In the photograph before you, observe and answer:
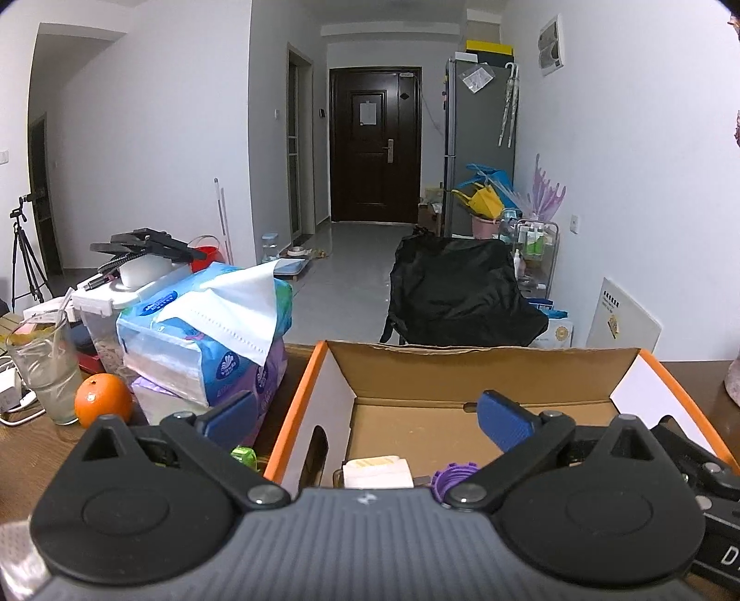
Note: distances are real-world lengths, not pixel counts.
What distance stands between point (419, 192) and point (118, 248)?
14.292 ft

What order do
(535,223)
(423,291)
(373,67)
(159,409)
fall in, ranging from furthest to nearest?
1. (373,67)
2. (535,223)
3. (423,291)
4. (159,409)

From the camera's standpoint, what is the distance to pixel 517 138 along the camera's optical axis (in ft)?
7.477

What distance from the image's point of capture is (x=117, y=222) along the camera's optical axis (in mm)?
2468

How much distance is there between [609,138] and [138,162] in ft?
10.437

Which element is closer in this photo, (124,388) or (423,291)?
(124,388)

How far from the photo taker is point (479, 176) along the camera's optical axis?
2.347 m

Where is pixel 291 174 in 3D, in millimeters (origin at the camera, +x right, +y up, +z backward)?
(-767, 1334, -3216)

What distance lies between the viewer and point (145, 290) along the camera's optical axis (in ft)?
0.872

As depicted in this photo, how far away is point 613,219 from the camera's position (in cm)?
106.3

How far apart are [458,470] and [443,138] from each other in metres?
4.413

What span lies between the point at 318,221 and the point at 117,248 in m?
4.076

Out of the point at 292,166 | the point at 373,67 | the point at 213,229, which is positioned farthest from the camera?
the point at 373,67

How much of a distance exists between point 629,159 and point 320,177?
12.006 ft

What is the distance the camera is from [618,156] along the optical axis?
97.8 centimetres

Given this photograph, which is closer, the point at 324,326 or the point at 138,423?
the point at 138,423

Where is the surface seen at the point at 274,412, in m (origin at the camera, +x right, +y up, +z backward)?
(-0.089, -0.098, -0.310)

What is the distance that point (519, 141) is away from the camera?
2.248 meters

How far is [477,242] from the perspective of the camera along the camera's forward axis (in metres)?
1.309

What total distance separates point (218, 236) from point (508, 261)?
2.112 m

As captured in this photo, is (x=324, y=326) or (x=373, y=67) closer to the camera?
(x=324, y=326)

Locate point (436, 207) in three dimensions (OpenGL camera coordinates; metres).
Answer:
(0.742, 1.099, -3.610)

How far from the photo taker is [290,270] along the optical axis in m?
2.625
